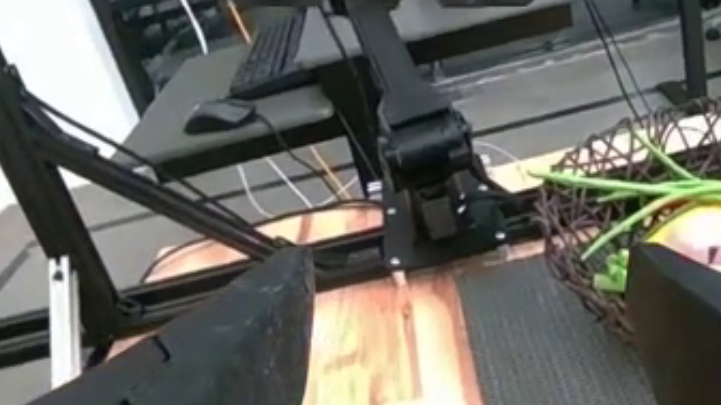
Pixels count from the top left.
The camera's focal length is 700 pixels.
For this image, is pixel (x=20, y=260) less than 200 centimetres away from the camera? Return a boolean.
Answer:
False
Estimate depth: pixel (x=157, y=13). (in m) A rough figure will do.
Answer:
3.73 metres
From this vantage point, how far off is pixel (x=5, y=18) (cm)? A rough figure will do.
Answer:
322 centimetres
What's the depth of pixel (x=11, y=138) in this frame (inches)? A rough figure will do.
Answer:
26 inches
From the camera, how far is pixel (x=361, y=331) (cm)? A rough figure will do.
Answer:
65 centimetres
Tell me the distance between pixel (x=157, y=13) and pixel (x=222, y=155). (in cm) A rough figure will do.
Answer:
296 centimetres
